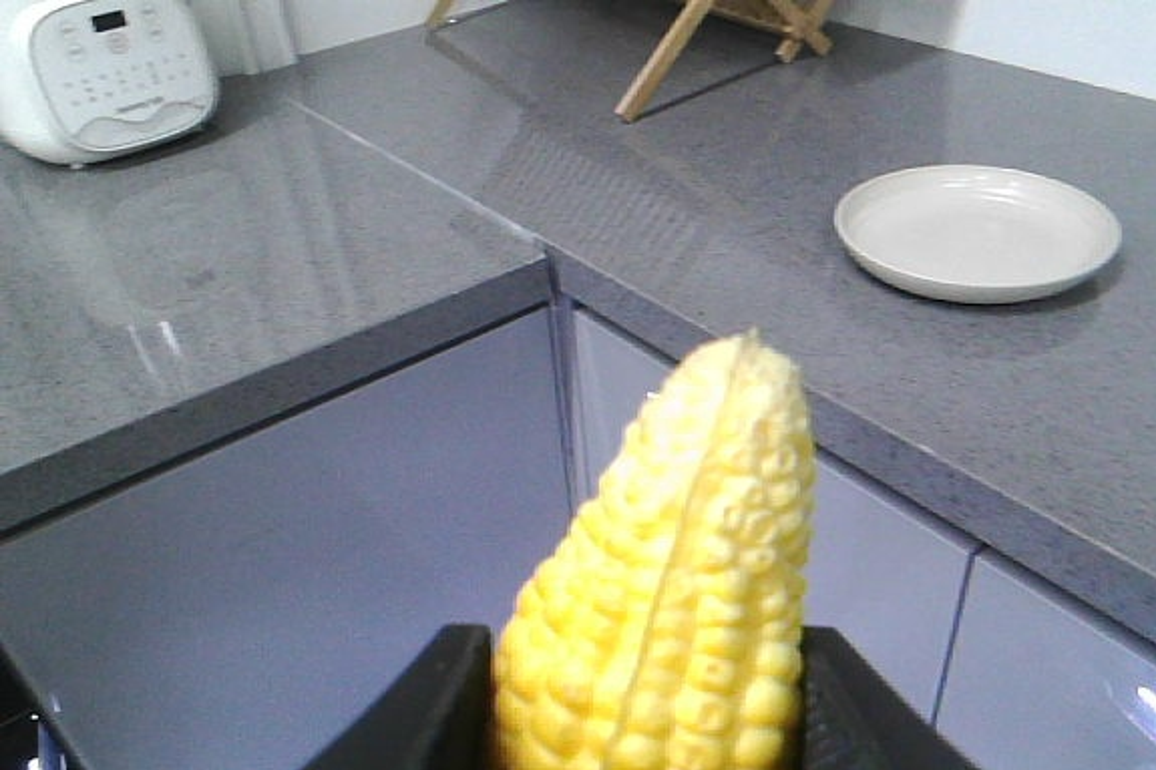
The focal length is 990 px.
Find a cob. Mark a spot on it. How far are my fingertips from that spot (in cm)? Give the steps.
Where the fingertips would meet: at (647, 688), depth ≈ 12.0 cm
Cob: at (640, 748), depth ≈ 9.5 cm
Forward = object depth − fingertip depth = 9.5 − 12.0 = -2.5 cm
Right of the fingertips ≈ -0.1 cm
Down from the fingertips ≈ 0.0 cm
Straight-line distance = √(forward² + right² + down²) = √((-2.5)² + (-0.1)² + 0.0²) = 2.5 cm
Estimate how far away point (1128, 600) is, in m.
0.532
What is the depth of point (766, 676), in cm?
10.0
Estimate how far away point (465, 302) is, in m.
0.844
